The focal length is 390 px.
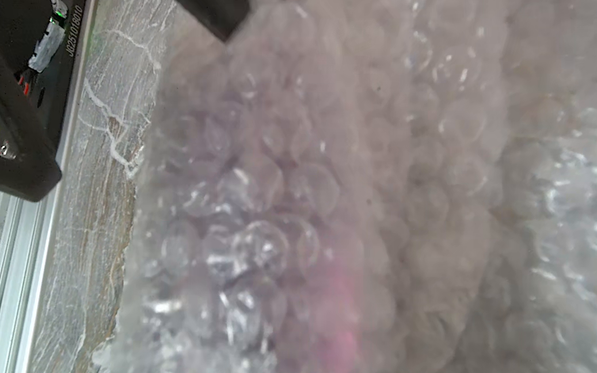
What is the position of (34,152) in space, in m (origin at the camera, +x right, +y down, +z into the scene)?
(-0.081, -0.010, 0.111)

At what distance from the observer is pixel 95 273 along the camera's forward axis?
17.7 centimetres

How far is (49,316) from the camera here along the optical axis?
183 mm

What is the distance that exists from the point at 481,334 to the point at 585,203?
37 mm

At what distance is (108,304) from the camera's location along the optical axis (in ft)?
0.54

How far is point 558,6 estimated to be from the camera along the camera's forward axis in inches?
4.55

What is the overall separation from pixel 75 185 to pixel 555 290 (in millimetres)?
220

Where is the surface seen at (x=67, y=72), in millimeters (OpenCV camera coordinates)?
(-157, -71, 247)

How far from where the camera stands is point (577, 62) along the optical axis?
4.28 inches

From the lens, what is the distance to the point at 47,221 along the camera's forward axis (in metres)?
0.21

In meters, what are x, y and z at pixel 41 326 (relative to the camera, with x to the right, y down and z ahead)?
(-0.133, 0.067, 0.184)

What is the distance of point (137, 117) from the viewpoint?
0.656 feet

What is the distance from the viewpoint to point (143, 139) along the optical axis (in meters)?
0.19

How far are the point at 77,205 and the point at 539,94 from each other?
20.9cm

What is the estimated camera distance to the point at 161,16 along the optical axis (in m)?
0.22
